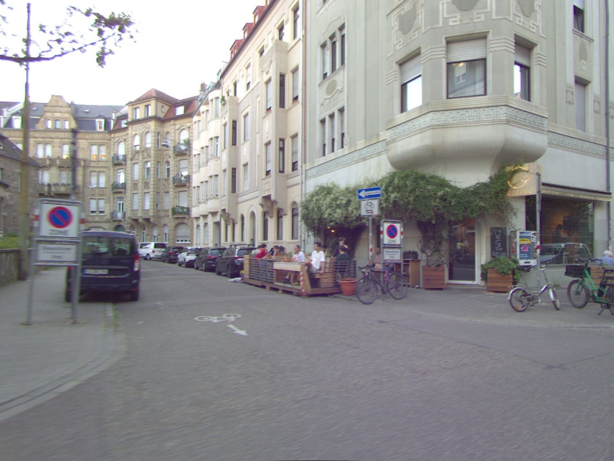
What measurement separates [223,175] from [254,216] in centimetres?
689

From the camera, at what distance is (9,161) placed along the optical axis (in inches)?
1442

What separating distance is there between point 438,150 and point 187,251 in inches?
837

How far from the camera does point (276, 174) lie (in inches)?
853

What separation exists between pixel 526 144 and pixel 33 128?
6089 centimetres

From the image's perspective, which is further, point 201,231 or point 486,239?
point 201,231

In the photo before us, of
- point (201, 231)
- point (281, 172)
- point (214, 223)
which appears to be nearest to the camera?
point (281, 172)

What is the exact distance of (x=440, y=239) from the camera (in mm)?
12112

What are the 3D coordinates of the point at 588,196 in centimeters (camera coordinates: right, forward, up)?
(1076, 1416, 123)

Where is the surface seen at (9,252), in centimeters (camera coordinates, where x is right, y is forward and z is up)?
(-1046, 1358, -73)

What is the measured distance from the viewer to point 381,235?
10.4m

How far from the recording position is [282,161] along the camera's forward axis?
72.1 feet

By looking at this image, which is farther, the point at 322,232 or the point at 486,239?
the point at 322,232

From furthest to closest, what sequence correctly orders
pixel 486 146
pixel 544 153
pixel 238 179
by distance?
pixel 238 179 → pixel 544 153 → pixel 486 146

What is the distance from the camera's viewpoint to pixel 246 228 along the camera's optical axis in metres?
27.9

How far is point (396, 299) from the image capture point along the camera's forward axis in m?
9.79

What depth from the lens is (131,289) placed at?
33.2 feet

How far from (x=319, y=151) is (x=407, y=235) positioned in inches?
300

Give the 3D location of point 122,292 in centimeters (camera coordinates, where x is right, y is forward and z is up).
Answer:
(-543, 1130, -175)

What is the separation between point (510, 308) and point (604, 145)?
35.6ft

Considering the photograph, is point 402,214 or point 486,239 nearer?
point 486,239

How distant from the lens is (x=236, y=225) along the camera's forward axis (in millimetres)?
29874

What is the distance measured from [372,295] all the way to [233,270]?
9582 millimetres
